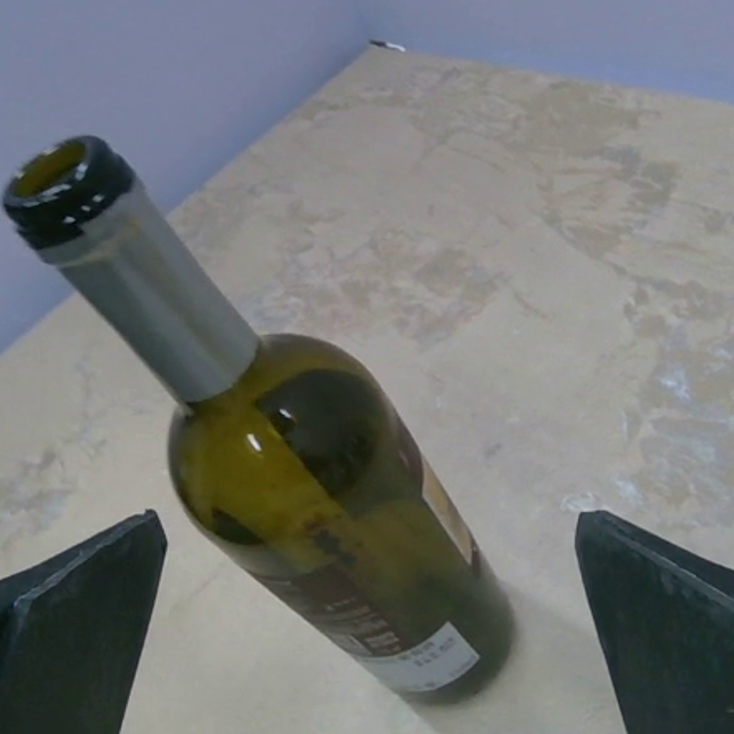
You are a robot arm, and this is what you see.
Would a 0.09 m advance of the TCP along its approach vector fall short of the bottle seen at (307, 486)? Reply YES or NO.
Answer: NO.
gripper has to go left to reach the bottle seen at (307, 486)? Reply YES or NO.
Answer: YES.
